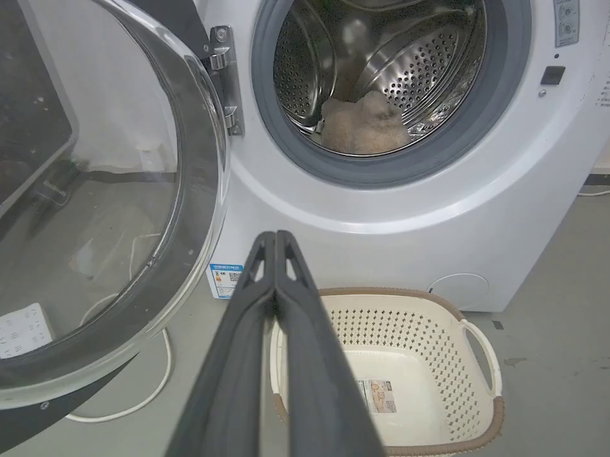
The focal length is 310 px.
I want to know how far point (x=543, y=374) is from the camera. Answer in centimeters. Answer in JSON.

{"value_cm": 59.3}

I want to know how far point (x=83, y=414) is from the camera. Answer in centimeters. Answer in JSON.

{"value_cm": 52.5}

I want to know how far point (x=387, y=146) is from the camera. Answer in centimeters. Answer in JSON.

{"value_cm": 60.6}

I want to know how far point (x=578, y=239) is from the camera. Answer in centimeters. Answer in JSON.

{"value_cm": 86.6}

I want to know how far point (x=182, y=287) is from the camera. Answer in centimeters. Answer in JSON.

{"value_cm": 29.3}

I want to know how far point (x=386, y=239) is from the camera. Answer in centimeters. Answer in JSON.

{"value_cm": 54.7}

